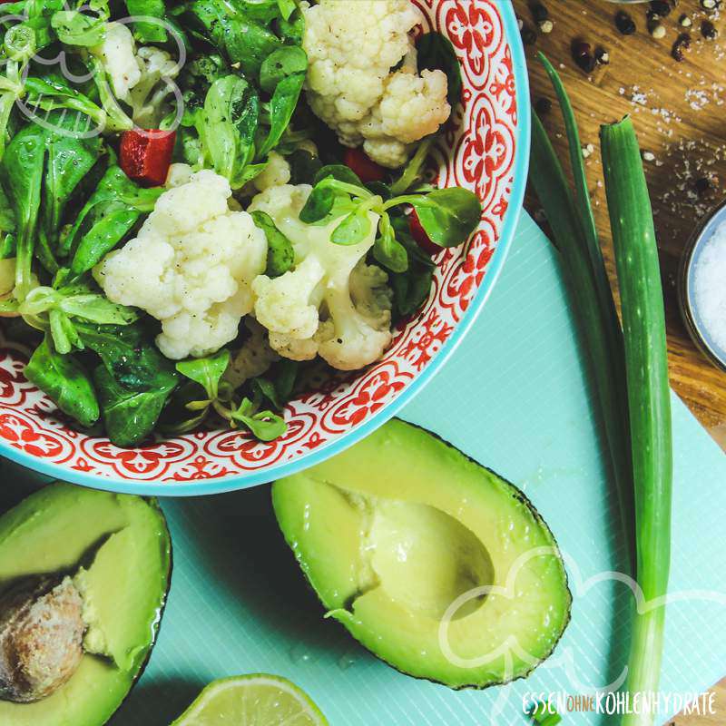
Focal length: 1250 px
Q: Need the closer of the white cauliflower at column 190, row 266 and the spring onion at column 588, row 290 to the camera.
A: The white cauliflower
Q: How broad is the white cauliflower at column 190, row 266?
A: 5.8 centimetres
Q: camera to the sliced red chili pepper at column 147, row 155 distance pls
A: 38.4 centimetres
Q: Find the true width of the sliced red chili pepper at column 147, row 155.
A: 1.7 centimetres
